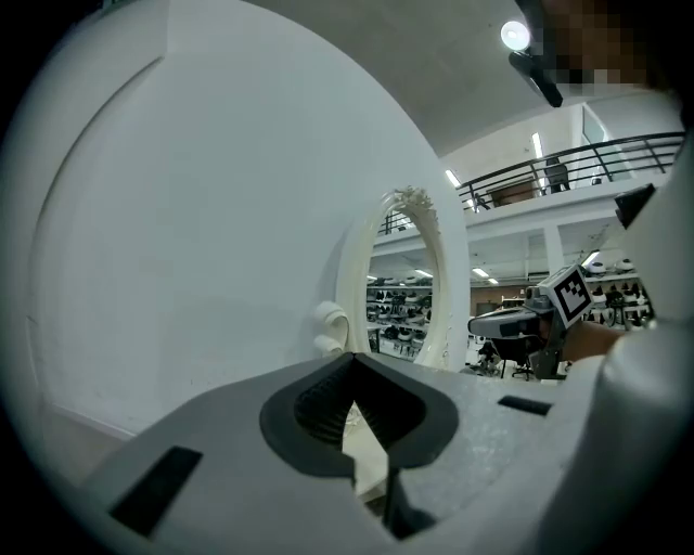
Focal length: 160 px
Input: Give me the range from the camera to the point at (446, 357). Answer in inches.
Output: 24.7 in
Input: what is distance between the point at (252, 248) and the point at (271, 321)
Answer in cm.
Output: 15.0 cm
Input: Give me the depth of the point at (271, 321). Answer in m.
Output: 0.305 m
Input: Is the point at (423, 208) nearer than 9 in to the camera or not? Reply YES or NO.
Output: NO
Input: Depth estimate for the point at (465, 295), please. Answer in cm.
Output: 93.1 cm
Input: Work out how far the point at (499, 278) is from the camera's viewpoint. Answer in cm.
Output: 501.4 cm
